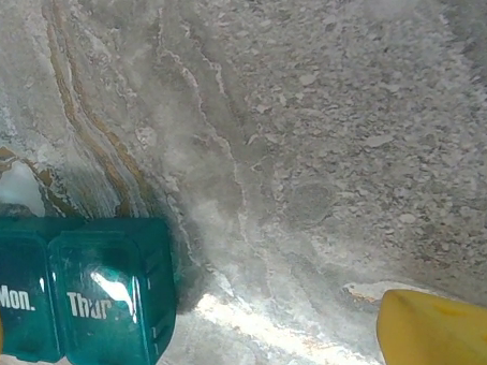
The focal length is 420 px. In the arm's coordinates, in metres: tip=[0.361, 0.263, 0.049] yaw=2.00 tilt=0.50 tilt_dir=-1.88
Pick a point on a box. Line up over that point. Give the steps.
Box: at (104, 300)
Spot straight below the gripper: (229, 265)
Offset right in the image: about -0.028 m
Offset up in the image: about -0.005 m
Image right, in the arm's axes = (cos(yaw), sin(yaw)) = (cos(2.00), sin(2.00)) = (-0.416, 0.909)
Image up, in the arm's axes = (-sin(yaw), cos(yaw)) = (-0.909, -0.416)
Move = offset right * image right + offset up * image up = -0.028 * (-0.416, 0.909) + (-0.005) * (-0.909, -0.416) = (0.016, -0.023) m
Goal = tip + move = (0.361, 0.263) + (0.016, -0.023) = (0.377, 0.240) m
Distance to move = sqrt(0.016^2 + (-0.023)^2) = 0.028 m
Already lined up (within 0.02 m)? 0.028 >= 0.02, so no
